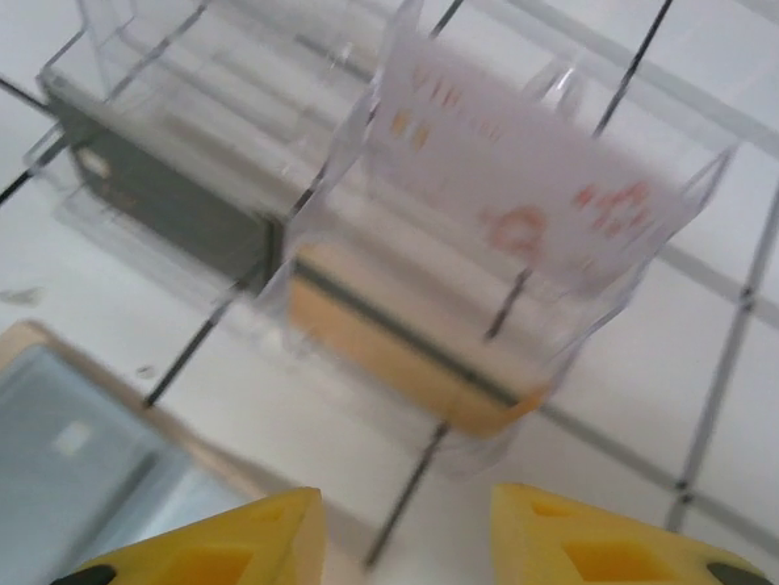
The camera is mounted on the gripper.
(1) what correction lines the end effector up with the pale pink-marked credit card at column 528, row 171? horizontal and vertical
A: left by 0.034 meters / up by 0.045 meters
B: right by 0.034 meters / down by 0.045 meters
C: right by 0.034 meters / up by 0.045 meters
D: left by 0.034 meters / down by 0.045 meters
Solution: C: right by 0.034 meters / up by 0.045 meters
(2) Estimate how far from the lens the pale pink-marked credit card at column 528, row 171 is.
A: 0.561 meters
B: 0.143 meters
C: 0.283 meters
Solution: B: 0.143 meters
